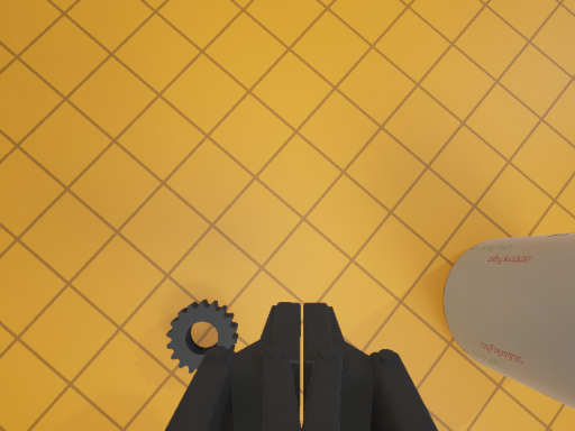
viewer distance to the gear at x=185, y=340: 0.165 m
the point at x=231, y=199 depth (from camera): 0.187 m
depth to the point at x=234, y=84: 0.194 m
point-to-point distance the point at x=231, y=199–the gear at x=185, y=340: 0.070 m
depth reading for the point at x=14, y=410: 0.168 m
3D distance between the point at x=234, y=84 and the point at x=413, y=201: 0.113 m
